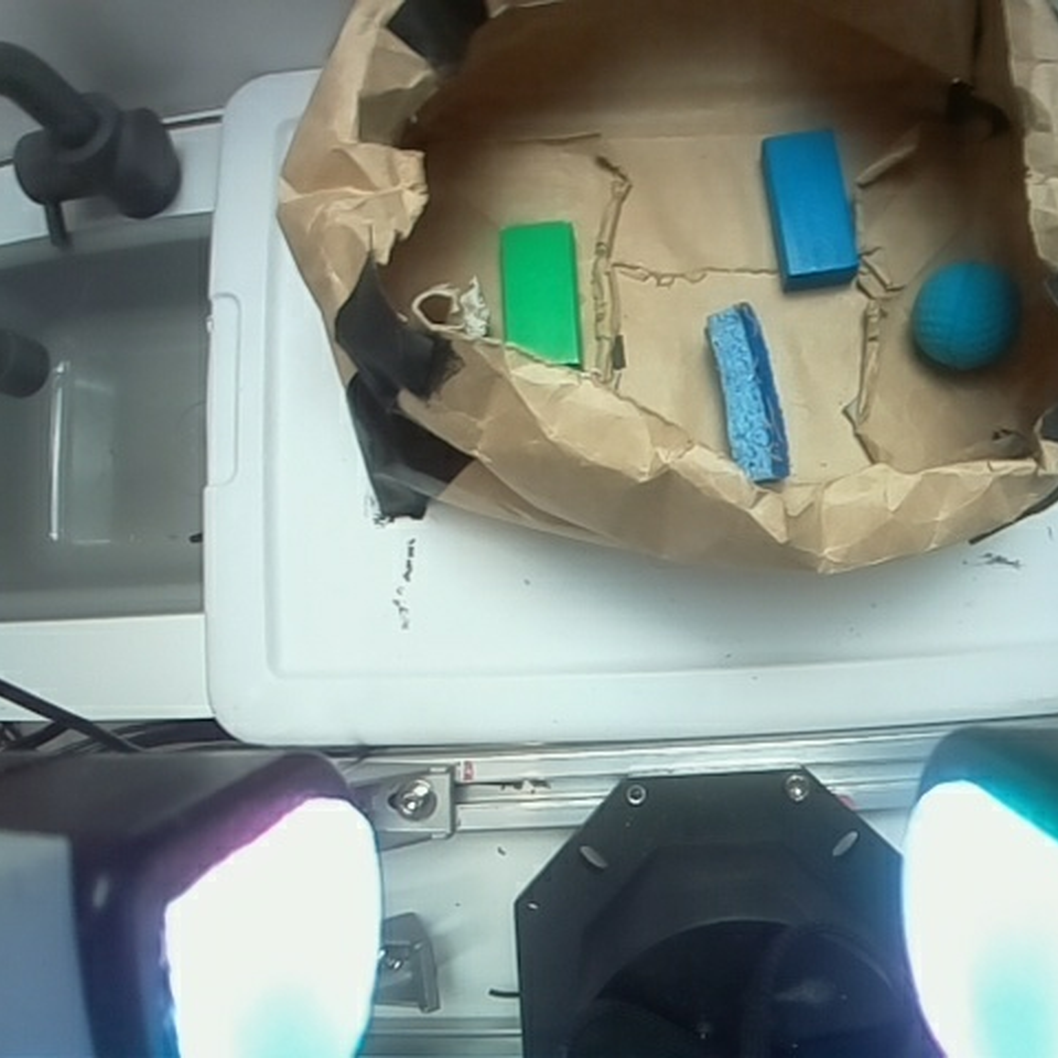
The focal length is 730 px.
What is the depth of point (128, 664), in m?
0.294
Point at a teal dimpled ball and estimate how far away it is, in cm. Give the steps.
Location: (968, 303)
Edges: (913, 316), (1019, 316)
Apparent size = 1019 - 913 = 106 px
True size ≈ 3.7 cm
Depth = focal length × true size / apparent size = 730 × 3.7 / 106 = 25.5 cm
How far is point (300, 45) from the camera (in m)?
0.299
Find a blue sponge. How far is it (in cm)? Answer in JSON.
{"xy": [732, 331], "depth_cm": 27.5}
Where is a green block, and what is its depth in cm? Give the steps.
Location: (536, 252)
Edges: (504, 297), (577, 293)
Apparent size = √((577 - 504)² + (297 - 293)²) = 73 px
True size ≈ 2.8 cm
Depth = focal length × true size / apparent size = 730 × 2.8 / 73 = 28.0 cm
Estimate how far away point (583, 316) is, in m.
0.294
